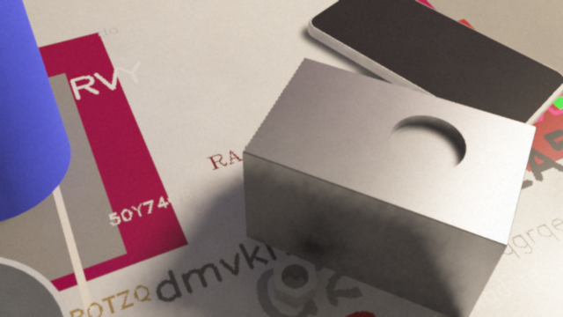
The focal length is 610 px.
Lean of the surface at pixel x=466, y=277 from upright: 0°
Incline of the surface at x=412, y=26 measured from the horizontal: 0°
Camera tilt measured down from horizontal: 49°
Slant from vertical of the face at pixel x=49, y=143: 1°
